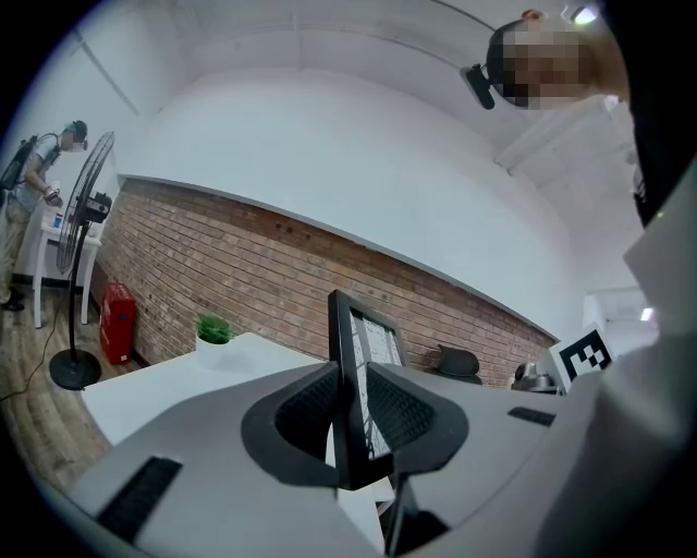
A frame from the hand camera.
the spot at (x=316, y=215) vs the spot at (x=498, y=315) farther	the spot at (x=498, y=315)
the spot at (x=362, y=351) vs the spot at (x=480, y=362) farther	the spot at (x=480, y=362)
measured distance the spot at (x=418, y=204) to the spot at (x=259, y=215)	0.934 m
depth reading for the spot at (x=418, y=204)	0.860 m
